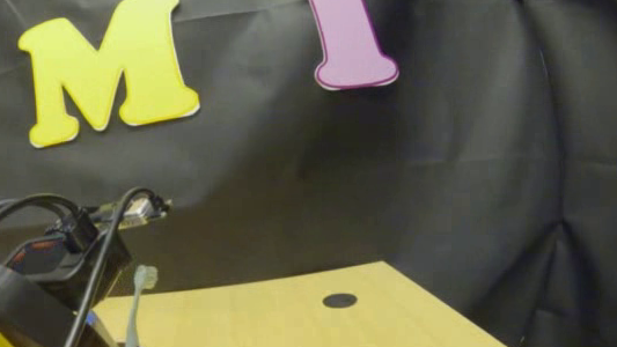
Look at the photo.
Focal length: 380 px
> Find the distance between point column 180, row 104 and the camera.
0.619 metres
> Say the depth of point column 307, row 27.
0.619 metres
> depth from camera for point column 104, row 112
0.606 metres
> Point column 403, row 133 is how far from the camera?
0.654 metres
